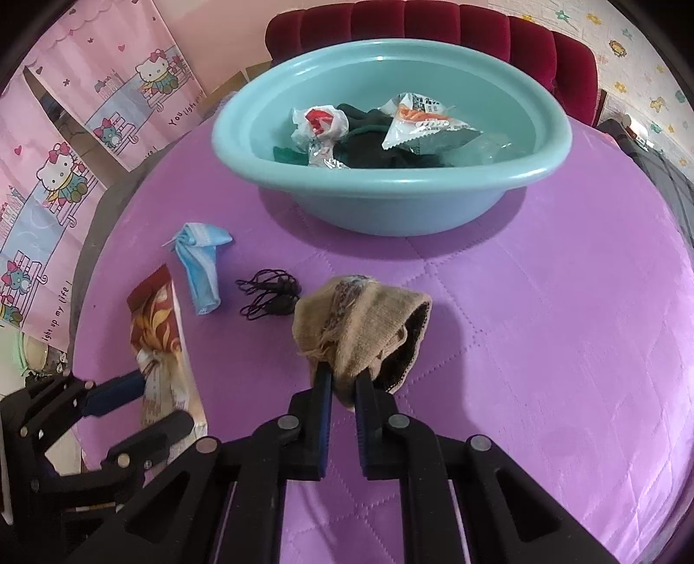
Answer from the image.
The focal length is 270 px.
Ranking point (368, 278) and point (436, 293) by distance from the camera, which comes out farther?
point (436, 293)

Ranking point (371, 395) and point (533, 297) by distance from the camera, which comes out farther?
point (533, 297)

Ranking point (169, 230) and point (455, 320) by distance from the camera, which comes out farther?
point (169, 230)

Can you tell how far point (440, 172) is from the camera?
3.6 in

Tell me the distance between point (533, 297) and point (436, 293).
2.9 in

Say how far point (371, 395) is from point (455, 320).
3.7 in

